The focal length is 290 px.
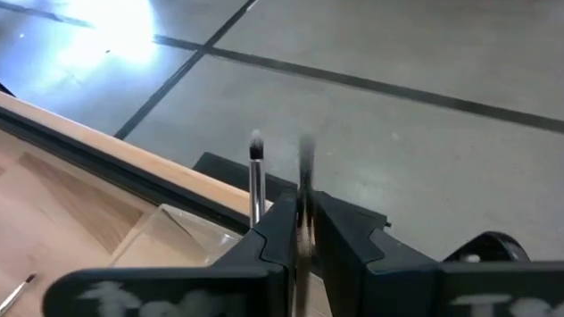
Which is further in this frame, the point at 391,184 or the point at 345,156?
the point at 345,156

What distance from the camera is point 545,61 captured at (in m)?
1.438

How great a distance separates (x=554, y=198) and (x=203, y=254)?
4.426 feet

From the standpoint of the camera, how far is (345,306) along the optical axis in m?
0.074

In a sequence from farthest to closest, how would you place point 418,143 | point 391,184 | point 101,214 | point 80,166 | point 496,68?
point 496,68 > point 418,143 > point 391,184 > point 80,166 > point 101,214

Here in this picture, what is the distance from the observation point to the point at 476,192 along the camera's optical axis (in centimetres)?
110.2

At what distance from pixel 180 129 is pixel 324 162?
743 millimetres

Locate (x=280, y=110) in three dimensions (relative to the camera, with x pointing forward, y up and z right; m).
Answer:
(1.458, 0.242, -0.007)

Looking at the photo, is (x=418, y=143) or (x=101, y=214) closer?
(x=101, y=214)

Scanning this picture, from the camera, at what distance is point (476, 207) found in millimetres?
1072

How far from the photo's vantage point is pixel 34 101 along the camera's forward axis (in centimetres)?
174.6

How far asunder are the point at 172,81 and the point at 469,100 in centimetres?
156.9

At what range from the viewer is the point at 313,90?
151.0 cm

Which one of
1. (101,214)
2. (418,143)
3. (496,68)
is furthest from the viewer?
(496,68)

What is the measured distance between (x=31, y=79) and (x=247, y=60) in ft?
4.787

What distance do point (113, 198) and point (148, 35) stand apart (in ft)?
7.001

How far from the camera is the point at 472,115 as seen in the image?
1304mm

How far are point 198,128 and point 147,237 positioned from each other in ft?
4.198

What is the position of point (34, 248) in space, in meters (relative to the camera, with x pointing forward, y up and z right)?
(0.236, -0.074, -0.204)

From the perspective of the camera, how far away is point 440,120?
4.297 feet

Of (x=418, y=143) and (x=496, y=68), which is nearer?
(x=418, y=143)

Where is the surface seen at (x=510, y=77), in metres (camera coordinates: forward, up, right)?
(1.408, 0.398, 1.118)

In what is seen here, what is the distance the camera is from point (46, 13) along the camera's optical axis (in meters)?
2.415
